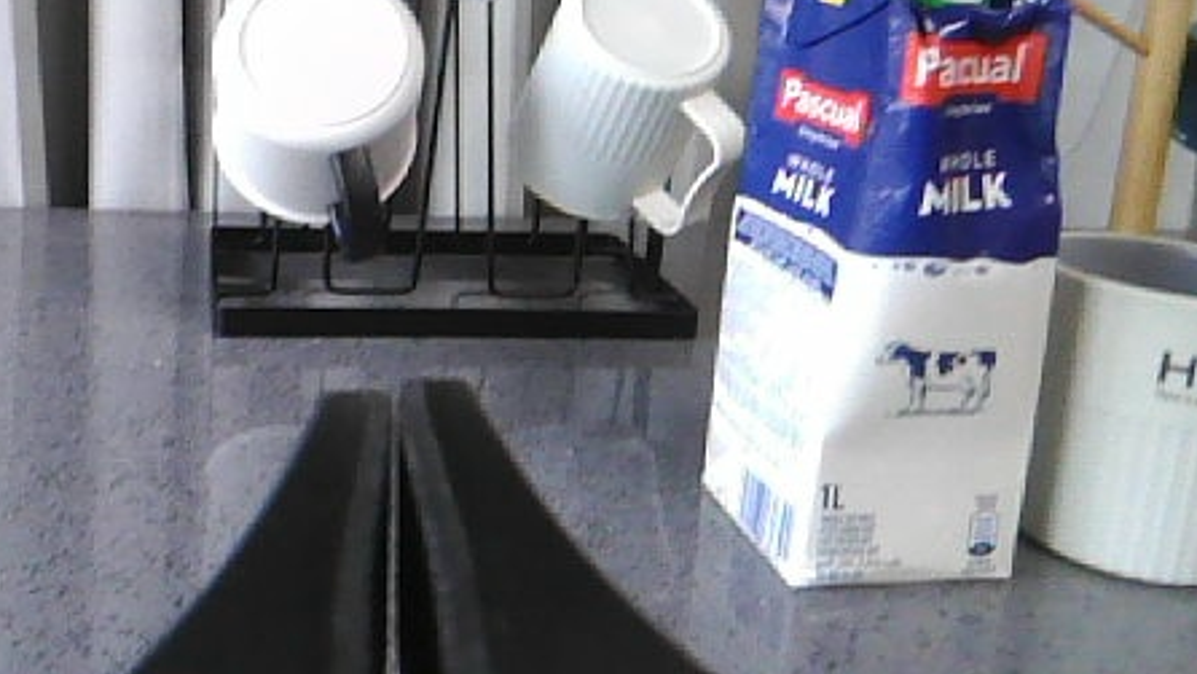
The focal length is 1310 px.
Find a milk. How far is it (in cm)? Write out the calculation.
Location: (892, 264)
Opposite edges: (727, 240), (1053, 278)
Apparent size = √((1053 − 727)² + (278 − 240)²) = 328 px
Physical size ≈ 9.8 cm
Distance from the camera = focal length × physical size ÷ apparent size = 1310 × 9.8 ÷ 328 = 39.1 cm
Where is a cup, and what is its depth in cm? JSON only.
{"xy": [1168, 406], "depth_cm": 40.9}
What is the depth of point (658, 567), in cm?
41.3
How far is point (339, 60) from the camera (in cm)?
52.7
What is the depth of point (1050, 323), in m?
0.43
